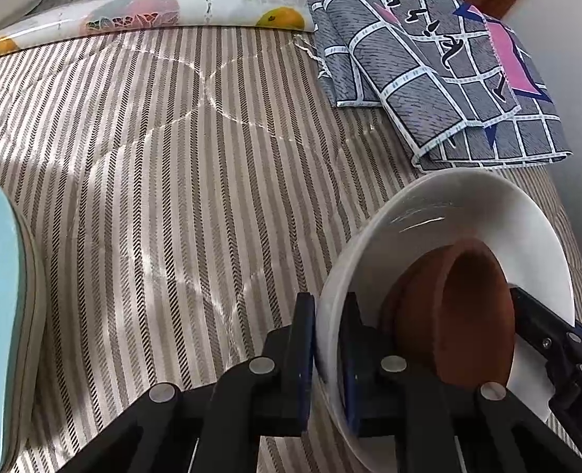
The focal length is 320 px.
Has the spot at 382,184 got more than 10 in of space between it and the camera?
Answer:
No
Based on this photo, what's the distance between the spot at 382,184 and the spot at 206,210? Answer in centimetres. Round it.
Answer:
Looks like 11 cm.
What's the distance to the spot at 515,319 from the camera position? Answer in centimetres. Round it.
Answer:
Its depth is about 12 cm.
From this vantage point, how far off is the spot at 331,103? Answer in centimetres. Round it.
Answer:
The spot at 331,103 sits about 21 cm away.
